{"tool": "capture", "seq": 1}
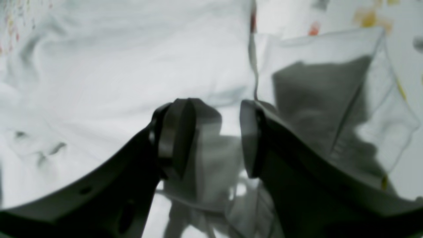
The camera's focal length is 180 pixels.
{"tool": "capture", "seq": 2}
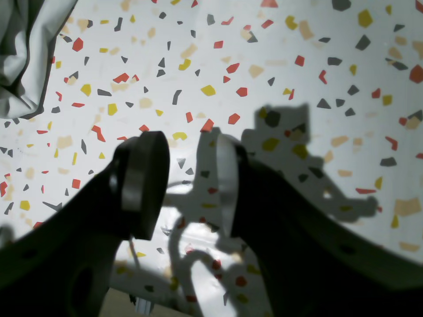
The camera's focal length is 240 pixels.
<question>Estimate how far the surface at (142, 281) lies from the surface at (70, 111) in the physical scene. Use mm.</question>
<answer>Approximately 190 mm.</answer>
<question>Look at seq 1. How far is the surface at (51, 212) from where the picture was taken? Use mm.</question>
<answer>Approximately 46 mm.</answer>
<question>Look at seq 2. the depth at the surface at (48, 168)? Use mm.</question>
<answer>Approximately 246 mm.</answer>
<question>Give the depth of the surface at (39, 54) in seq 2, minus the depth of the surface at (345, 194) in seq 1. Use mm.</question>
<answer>194 mm.</answer>
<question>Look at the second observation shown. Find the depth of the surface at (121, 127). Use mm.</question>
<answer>Approximately 238 mm.</answer>
